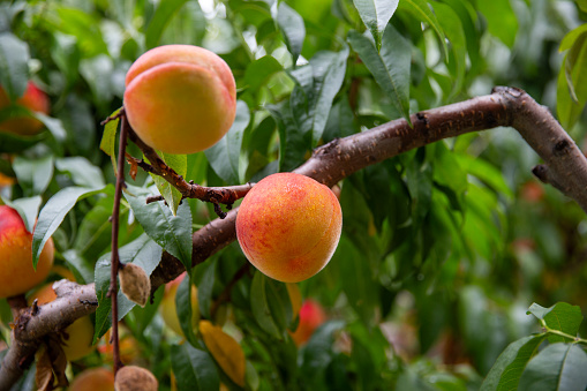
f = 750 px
- What's the straight distance from the green leaf near (x=103, y=275) over to the spot at (x=577, y=178)? In inches, please. Reply in plain English.
- The Euclidean distance from the green leaf near (x=103, y=275) to the spot at (x=577, y=178) measures 13 inches.
- Depth of the thin twig near (x=115, y=245) from the viewer? In inches, please. Reply in plain English.
- The distance between the camera and the thin twig near (x=115, y=245) comes out to 15 inches.
- Please report the distance between the lens and the green leaf near (x=103, y=275). In inches, please. Reply in plain English.
- The green leaf near (x=103, y=275) is at a depth of 19 inches.
- Which one is closer up, the spot at (x=151, y=104) or the spot at (x=528, y=120)? Reply in plain English.
- Of the spot at (x=151, y=104) and the spot at (x=528, y=120), the camera is closer to the spot at (x=151, y=104).
